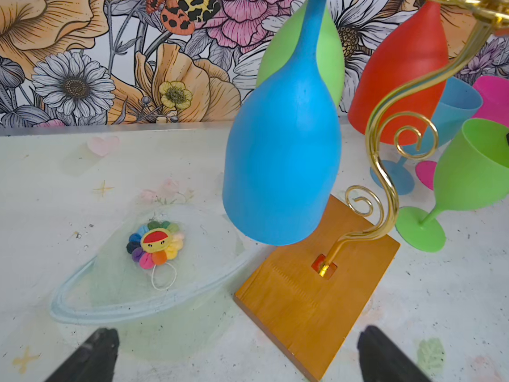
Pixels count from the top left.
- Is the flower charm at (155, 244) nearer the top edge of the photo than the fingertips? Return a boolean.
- True.
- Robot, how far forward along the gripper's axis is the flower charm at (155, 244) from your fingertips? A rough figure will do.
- About 10 in.
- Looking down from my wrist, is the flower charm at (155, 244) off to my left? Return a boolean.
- true
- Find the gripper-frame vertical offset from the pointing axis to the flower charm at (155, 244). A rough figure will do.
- 6 in down.
